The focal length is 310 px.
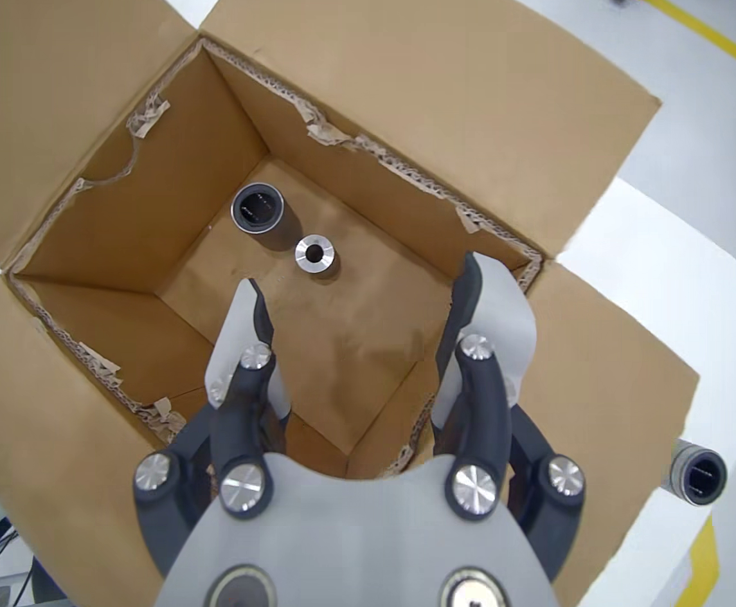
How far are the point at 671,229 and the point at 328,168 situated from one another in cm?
40.4

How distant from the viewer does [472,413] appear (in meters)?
0.071

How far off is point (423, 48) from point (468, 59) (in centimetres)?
2.9

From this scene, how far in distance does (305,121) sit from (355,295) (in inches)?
7.12

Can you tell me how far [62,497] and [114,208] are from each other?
209mm

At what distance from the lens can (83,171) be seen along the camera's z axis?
0.204 m

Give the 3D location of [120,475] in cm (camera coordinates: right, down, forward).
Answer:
(-15.1, 10.5, 18.6)

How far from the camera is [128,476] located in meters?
0.186

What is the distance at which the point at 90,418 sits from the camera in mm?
188

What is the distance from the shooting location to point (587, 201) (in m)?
0.173

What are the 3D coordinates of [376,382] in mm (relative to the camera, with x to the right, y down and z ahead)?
(6, 82, 333)

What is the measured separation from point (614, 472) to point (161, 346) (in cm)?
34.3

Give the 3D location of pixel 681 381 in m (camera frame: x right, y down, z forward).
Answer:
(0.189, 0.048, 0.174)

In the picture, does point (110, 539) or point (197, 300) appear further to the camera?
point (197, 300)

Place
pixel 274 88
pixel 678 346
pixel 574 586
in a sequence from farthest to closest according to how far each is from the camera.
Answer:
pixel 678 346
pixel 274 88
pixel 574 586

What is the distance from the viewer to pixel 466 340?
8.3cm

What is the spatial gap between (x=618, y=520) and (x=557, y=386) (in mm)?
83

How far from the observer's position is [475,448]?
0.217 ft

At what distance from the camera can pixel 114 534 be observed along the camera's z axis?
7.29 inches

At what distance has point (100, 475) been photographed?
18.7 cm

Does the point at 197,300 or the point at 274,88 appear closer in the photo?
the point at 274,88

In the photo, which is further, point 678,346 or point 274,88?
point 678,346

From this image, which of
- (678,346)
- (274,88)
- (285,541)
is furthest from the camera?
(678,346)
